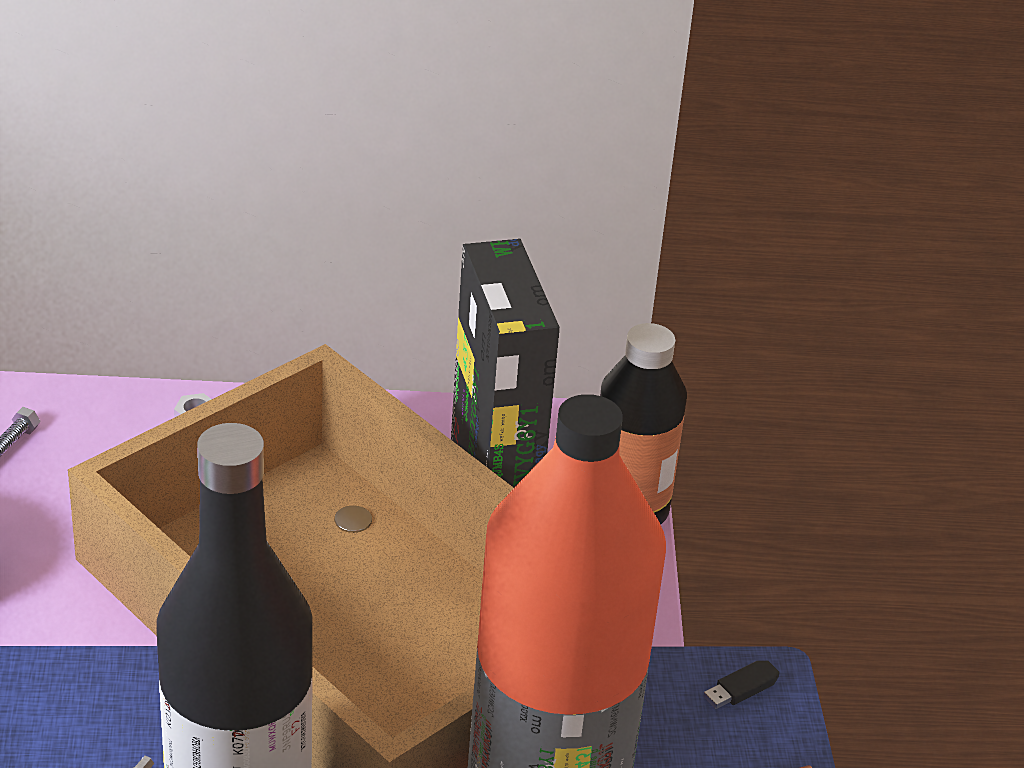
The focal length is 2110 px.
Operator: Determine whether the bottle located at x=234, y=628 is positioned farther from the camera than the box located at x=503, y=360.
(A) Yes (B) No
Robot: (B)
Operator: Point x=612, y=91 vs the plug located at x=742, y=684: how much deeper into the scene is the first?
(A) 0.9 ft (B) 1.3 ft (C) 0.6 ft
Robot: (A)
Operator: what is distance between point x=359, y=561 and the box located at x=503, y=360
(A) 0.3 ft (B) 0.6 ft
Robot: (B)
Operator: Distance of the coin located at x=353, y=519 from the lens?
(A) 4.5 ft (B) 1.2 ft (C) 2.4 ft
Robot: (A)
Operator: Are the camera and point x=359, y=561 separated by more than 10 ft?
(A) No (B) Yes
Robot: (A)
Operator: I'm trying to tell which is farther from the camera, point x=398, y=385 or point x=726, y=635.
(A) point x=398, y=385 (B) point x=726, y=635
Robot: (B)
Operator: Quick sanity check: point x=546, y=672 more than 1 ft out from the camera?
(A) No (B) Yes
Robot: (B)
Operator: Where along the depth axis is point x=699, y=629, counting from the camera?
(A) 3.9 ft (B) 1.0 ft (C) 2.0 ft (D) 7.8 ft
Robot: (D)
